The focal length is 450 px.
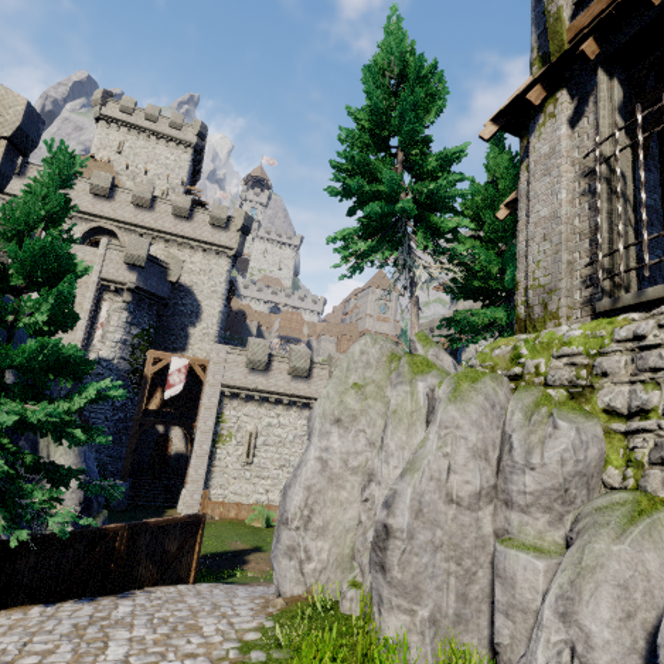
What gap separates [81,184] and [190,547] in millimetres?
31815

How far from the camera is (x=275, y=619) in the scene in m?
7.36

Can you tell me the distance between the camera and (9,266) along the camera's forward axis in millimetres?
10724

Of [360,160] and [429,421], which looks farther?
[360,160]

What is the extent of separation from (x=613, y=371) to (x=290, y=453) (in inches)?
1057

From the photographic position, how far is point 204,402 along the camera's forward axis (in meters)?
29.6

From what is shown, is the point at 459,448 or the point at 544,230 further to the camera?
the point at 544,230

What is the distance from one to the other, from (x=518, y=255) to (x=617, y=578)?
22.8 feet

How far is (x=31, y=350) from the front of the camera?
9641 millimetres

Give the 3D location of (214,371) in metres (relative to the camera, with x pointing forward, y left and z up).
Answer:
(30.17, 7.74, -2.61)

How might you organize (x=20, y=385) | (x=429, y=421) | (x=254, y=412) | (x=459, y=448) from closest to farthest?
(x=459, y=448), (x=429, y=421), (x=20, y=385), (x=254, y=412)

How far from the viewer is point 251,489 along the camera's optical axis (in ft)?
98.9

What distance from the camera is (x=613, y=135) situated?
309 inches

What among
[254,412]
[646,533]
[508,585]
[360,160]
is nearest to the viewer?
[646,533]

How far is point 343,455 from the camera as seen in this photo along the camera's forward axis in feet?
33.7

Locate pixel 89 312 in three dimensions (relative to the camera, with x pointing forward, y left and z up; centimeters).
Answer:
(3008, 1587, 132)

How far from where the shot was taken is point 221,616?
783 centimetres

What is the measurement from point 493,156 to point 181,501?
2639 cm

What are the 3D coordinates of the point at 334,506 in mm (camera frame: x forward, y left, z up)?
(9653, -69, -3689)

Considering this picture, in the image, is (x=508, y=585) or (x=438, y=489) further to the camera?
(x=438, y=489)

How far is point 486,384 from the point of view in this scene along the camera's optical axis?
7.88m

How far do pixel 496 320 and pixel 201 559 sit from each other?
1572 cm

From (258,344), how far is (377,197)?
17776mm
